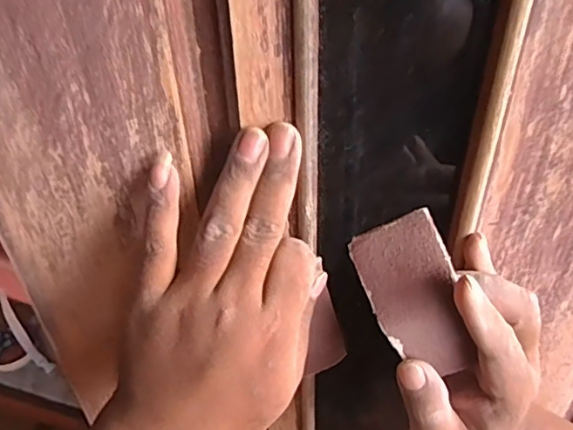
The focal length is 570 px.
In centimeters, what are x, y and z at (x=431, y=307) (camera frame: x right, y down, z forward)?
(7.5, 4.8, 28.4)

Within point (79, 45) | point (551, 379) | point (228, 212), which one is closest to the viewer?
point (79, 45)

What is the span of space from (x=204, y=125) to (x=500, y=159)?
0.489 feet

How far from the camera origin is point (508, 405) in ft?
0.94

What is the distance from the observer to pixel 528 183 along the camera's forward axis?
297 mm

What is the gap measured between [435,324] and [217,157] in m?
0.14

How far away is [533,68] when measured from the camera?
0.26 meters

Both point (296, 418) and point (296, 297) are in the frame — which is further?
point (296, 418)

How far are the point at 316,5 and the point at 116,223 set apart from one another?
14.8cm

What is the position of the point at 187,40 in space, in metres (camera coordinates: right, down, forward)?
(-0.040, -0.073, 0.255)

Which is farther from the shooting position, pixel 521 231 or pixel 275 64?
pixel 521 231

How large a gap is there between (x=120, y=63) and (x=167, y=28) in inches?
0.99

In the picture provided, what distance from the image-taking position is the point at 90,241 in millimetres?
309

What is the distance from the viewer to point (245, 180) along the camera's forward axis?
10.76 inches

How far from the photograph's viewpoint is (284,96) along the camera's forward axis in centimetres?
26.6

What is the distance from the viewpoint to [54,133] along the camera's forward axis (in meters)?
0.27

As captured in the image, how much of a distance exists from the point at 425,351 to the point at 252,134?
0.472 ft

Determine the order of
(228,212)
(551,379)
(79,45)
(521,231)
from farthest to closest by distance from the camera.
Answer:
(551,379)
(521,231)
(228,212)
(79,45)

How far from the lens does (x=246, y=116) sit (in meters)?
0.27

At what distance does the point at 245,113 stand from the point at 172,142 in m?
0.04

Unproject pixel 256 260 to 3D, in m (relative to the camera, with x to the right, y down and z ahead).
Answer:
(-0.014, 0.022, 0.276)

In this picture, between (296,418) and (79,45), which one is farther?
(296,418)

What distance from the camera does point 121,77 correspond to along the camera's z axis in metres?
0.26
